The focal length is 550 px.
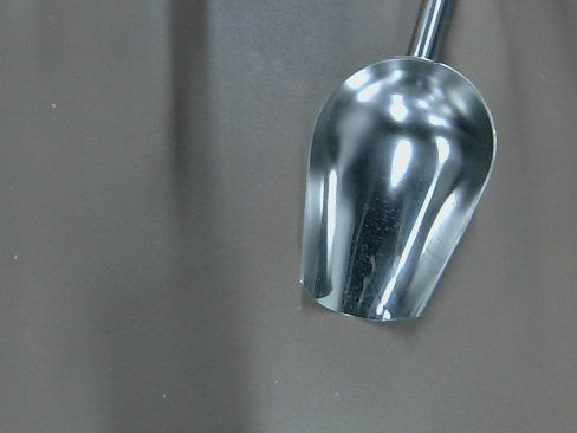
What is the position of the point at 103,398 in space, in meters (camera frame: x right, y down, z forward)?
(-0.111, 0.109, 0.326)

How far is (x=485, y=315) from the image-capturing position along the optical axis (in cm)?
33.0

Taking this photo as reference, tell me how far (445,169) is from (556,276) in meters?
0.098

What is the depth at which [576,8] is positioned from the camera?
0.343 metres

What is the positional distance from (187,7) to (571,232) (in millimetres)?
273

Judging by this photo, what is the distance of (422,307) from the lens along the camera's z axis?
12.25 inches

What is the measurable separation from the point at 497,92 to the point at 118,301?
0.264m

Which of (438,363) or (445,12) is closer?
(445,12)

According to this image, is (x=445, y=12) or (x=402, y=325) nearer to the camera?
(x=445, y=12)

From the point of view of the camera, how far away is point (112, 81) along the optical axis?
1.111 ft

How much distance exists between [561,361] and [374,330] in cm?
11.0

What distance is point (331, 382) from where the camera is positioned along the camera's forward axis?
327 millimetres

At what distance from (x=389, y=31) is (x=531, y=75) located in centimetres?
9.1

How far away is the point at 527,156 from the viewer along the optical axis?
33.7cm

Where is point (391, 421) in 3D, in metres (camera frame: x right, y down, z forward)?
(0.060, 0.120, 0.326)

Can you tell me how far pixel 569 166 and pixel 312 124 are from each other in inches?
6.17

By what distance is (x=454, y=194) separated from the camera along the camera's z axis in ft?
1.005

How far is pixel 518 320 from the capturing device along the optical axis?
1.083 feet

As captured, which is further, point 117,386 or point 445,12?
point 117,386

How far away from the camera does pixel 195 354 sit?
0.328 metres

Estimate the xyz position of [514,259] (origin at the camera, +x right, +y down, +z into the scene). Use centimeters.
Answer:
(13.5, 2.6, 33.3)
